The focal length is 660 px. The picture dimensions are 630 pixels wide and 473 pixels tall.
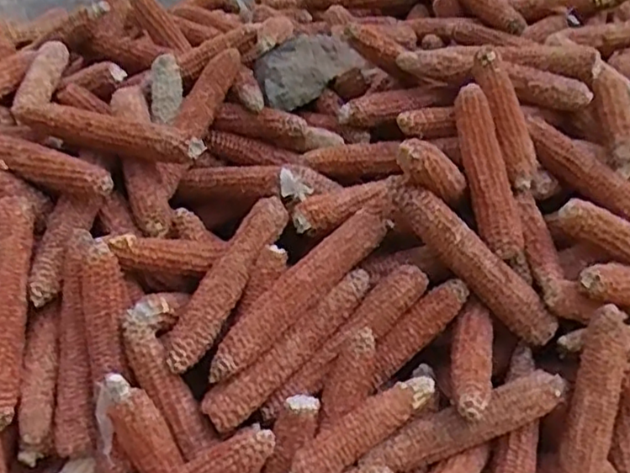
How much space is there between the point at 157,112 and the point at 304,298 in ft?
0.830

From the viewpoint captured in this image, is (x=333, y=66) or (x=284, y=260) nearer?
(x=284, y=260)

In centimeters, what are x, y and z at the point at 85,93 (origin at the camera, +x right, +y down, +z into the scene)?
(-22.9, -14.3, 65.4)

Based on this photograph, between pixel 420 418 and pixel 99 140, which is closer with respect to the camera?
pixel 420 418

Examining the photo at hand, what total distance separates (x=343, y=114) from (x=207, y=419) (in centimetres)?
31.4

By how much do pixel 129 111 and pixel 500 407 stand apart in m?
0.413

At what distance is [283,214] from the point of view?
0.559 metres

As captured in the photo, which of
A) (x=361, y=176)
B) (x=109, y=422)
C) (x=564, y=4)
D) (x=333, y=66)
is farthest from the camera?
(x=564, y=4)

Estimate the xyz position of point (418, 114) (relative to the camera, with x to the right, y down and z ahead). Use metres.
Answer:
(0.093, -0.109, 0.595)

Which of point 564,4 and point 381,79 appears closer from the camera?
point 381,79

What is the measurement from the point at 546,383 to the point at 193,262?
28.7 cm

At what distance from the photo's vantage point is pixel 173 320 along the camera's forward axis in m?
0.506

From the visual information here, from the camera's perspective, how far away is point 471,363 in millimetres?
490

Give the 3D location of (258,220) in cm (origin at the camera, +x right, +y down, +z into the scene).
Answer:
(-4.6, -1.3, 53.7)

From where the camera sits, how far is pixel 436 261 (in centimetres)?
54.2

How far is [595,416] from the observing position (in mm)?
492

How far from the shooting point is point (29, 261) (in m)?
0.510

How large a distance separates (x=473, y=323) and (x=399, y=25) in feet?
1.366

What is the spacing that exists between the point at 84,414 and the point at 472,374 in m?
0.285

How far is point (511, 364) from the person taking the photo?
0.545m

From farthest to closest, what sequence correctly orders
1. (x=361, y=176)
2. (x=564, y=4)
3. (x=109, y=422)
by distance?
(x=564, y=4) → (x=361, y=176) → (x=109, y=422)

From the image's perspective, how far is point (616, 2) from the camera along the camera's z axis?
31.09 inches

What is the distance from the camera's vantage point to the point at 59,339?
0.494 meters
